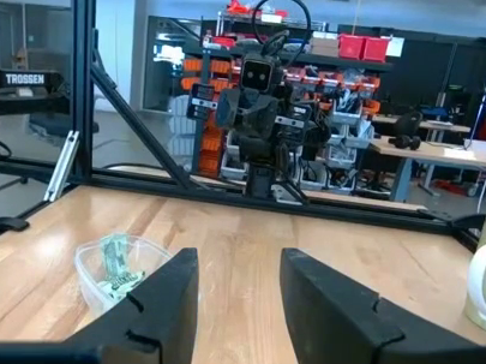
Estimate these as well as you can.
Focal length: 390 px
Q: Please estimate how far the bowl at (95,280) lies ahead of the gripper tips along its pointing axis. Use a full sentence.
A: The gripper's remaining advance to be level with the bowl at (95,280) is 28.6 cm.
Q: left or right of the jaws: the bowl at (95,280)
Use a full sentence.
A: The lateral correction needed for the bowl at (95,280) is to the left.
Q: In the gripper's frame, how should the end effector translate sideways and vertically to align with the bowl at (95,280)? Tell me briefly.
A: Move the gripper 13.1 cm left and 18.9 cm down.
